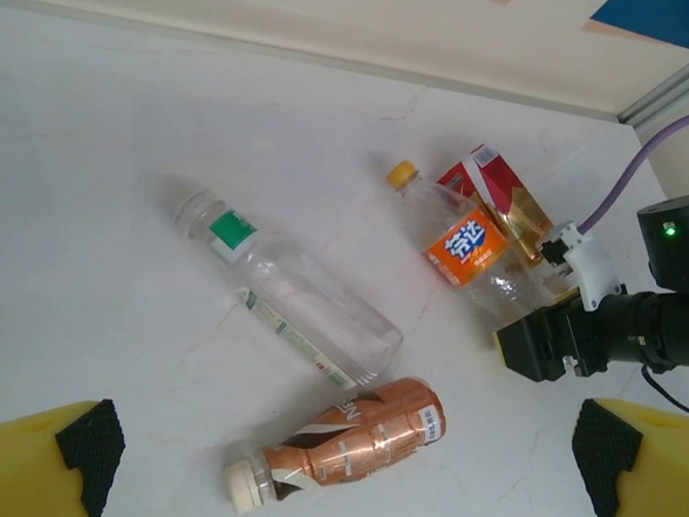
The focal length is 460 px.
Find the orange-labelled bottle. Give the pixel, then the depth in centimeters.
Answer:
[468, 247], 45.3 centimeters

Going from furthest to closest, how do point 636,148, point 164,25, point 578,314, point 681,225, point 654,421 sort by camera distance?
point 636,148, point 164,25, point 578,314, point 681,225, point 654,421

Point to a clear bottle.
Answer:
(301,299)

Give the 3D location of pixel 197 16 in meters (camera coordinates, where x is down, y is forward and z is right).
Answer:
(-0.262, 0.489, -0.159)

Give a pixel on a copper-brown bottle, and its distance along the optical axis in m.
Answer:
(354, 446), 0.326 m

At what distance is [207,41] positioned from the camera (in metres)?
0.489

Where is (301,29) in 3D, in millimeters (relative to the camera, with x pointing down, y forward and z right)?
(-266, 529, -50)

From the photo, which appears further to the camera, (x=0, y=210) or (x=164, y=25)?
(x=164, y=25)

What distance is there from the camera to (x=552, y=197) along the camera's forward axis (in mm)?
619

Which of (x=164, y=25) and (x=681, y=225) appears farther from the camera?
(x=164, y=25)

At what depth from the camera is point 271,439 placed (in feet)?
1.175

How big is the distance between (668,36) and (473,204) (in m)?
0.450

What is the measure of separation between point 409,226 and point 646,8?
44.4cm

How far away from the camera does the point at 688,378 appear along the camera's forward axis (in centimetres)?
58.4

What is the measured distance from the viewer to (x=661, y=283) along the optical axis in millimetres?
339

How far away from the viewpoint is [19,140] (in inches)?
14.54

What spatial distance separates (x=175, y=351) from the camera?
35.5 centimetres

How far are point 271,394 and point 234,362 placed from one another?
0.039m

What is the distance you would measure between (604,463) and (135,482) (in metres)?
0.317

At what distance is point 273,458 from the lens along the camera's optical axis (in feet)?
1.051
